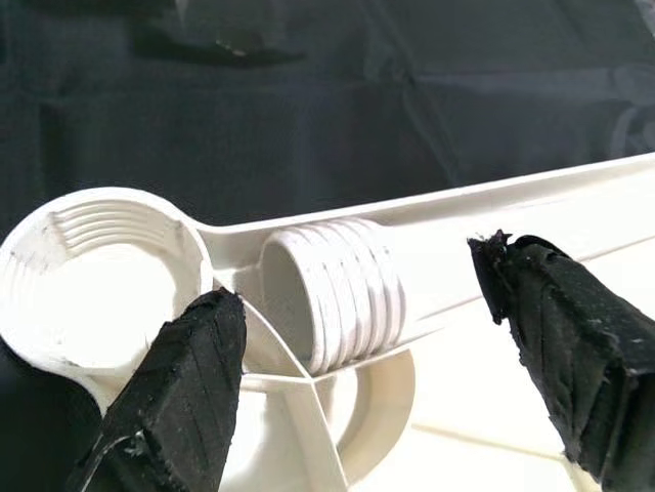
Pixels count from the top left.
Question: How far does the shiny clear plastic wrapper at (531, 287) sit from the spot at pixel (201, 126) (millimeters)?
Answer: not in view

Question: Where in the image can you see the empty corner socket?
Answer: (98, 277)

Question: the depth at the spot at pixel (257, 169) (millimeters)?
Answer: 180

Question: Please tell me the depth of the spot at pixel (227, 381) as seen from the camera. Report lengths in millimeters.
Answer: 88

